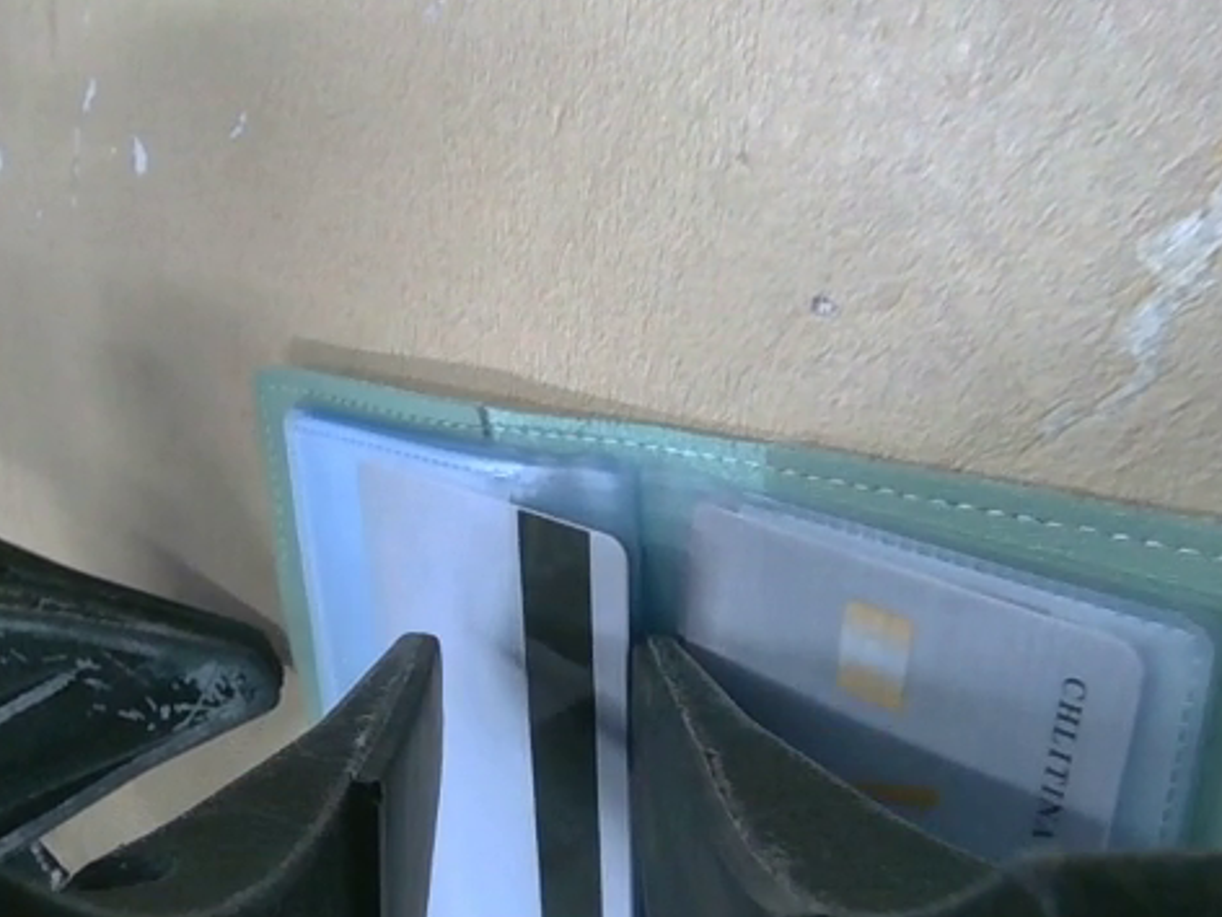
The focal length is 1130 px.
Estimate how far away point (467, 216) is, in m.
0.159
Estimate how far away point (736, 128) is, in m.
0.125
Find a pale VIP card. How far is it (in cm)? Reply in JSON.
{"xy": [948, 695], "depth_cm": 11.8}
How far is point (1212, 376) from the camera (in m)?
0.098
